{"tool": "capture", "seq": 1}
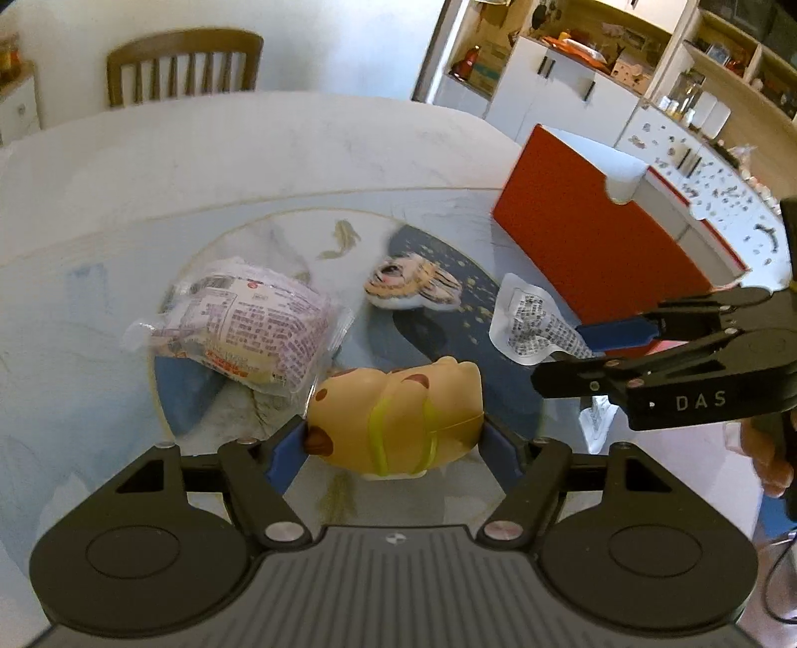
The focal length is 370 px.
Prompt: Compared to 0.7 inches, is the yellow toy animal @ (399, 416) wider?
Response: yes

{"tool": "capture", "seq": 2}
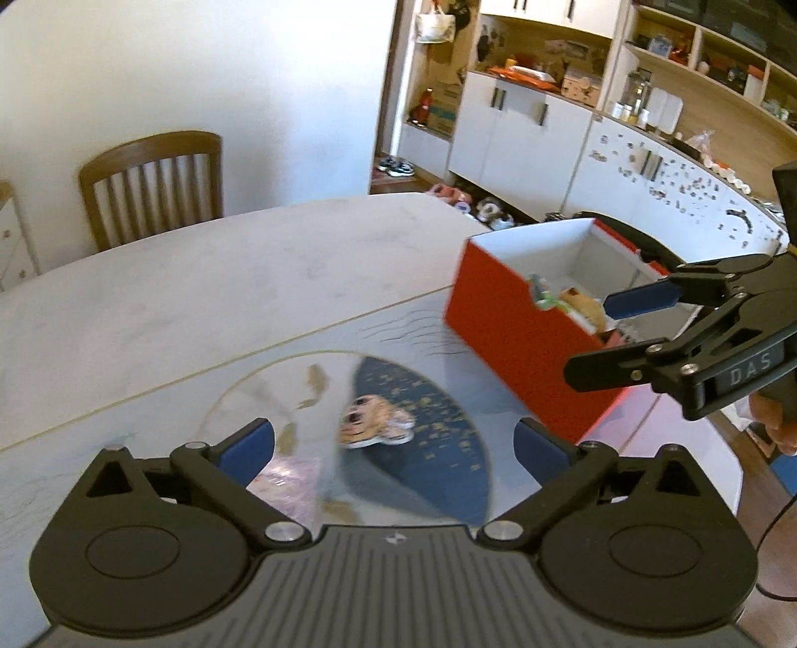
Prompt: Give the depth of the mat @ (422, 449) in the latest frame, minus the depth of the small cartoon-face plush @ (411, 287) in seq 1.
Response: 3.4 inches

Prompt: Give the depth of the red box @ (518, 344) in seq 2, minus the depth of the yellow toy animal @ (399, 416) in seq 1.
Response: 8.2 inches

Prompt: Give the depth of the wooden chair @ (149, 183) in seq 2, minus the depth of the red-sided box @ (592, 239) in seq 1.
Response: 24.8 inches

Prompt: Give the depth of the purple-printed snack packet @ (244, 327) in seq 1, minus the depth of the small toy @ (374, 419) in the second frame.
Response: -5.3 inches

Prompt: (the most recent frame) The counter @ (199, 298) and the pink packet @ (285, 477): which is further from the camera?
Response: the counter

